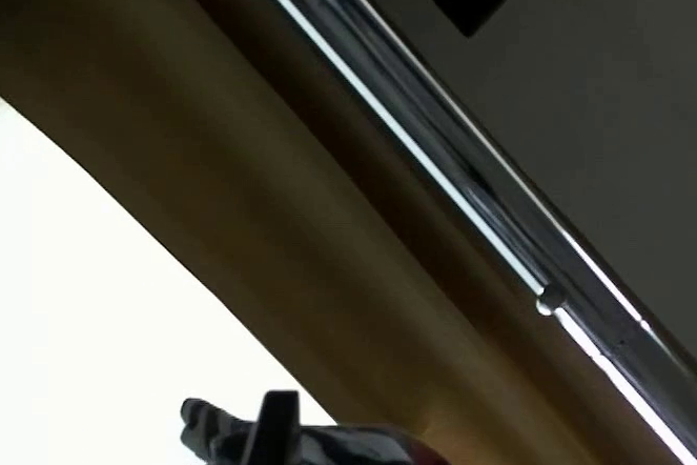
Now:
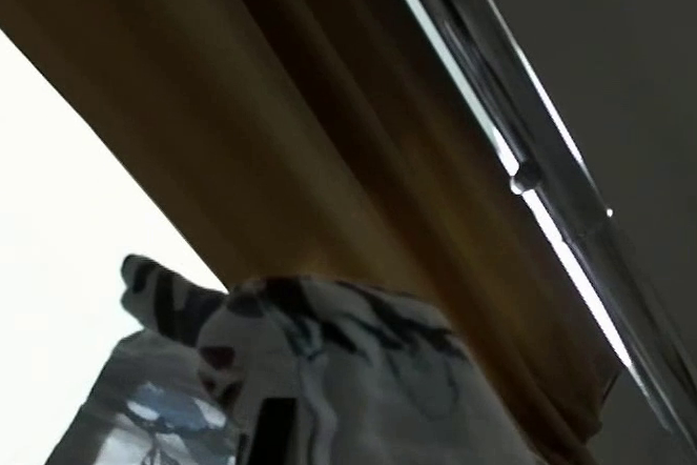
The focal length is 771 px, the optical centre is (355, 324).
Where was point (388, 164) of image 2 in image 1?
[498, 305]
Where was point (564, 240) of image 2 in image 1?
[602, 353]
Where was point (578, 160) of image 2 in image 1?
[601, 277]
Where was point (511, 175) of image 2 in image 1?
[537, 297]
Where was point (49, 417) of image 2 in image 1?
out of view
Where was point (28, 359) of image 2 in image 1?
out of view
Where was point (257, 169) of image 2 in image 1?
[371, 323]
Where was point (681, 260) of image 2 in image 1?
out of view
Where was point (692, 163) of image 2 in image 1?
out of view
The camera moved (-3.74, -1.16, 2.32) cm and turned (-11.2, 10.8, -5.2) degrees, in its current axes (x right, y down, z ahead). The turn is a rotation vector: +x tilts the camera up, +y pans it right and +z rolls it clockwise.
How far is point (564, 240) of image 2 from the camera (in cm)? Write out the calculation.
Same point in image 1: (602, 353)
Lens distortion: small
Corrected for the turn = (602, 353) rotated by (11.2, -10.8, 5.2) degrees = (454, 218)
Parallax in x = 454 - 564 = -110 px
Pixels from centre = 454 - 355 = 99 px
Depth = (focal length · move right - pixels from centre · move ahead) / parallax = (771 · (-3.74) - 99 · 2.32) / (-110) = (-2883.54 - 229.68) / (-110) = -3113.22 / (-110) = 28.3 cm
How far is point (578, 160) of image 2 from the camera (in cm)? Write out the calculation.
Same point in image 1: (601, 277)
Lens distortion: small
Corrected for the turn = (601, 277) rotated by (11.2, -10.8, 5.2) degrees = (463, 143)
Parallax in x = 463 - 578 = -115 px
Pixels from centre = 463 - 355 = 108 px
Depth = (focal length · move right - pixels from centre · move ahead) / parallax = (771 · (-3.74) - 108 · 2.32) / (-115) = (-2883.54 - 250.56) / (-115) = -3134.1 / (-115) = 27.3 cm
